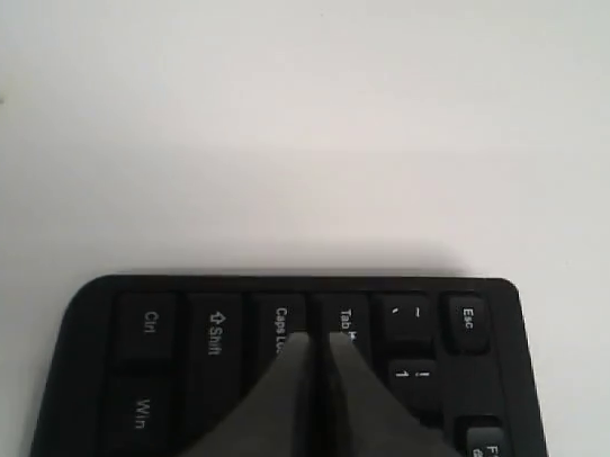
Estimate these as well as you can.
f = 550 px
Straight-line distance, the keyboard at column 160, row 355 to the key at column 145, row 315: 1.3 centimeters.
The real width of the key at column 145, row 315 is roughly 1.6 centimeters.
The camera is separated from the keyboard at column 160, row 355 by 15.6 centimeters.
